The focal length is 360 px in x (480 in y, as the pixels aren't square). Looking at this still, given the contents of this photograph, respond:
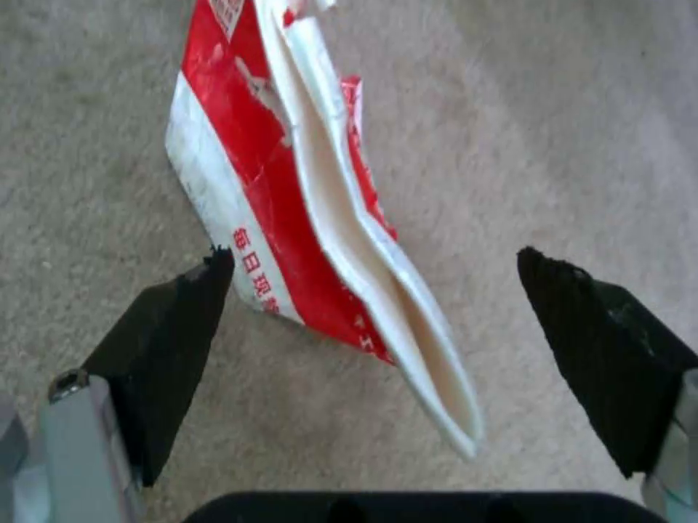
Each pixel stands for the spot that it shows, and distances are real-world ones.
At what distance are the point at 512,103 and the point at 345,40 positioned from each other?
0.438 feet

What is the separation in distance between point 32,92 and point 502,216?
0.24 metres

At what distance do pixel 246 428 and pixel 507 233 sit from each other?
187 millimetres

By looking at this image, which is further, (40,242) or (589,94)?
(589,94)

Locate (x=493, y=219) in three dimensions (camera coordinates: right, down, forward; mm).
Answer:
(94, -21, 233)

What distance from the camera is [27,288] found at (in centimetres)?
12.1

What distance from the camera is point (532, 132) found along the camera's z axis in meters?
0.26

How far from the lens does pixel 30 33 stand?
127 mm

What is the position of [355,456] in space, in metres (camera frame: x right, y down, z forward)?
(0.002, 0.072, 0.173)

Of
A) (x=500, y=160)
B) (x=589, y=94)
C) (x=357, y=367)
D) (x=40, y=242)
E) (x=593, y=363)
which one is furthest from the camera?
(x=589, y=94)

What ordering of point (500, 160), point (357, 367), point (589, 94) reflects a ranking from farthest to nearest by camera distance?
point (589, 94) > point (500, 160) > point (357, 367)

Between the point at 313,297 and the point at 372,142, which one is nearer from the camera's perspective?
the point at 313,297

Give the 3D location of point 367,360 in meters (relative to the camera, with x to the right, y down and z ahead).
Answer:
(0.009, 0.038, 0.180)

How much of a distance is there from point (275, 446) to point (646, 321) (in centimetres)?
13.6

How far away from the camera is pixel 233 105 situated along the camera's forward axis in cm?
13.9

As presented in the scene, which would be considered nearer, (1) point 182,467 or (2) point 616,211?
(1) point 182,467

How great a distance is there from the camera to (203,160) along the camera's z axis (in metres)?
0.14

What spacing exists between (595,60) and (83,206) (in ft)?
1.25

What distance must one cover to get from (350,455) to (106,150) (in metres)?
0.14

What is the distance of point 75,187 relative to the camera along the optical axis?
129 millimetres

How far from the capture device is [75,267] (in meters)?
0.13

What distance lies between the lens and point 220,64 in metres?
0.14

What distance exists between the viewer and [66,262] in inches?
4.98
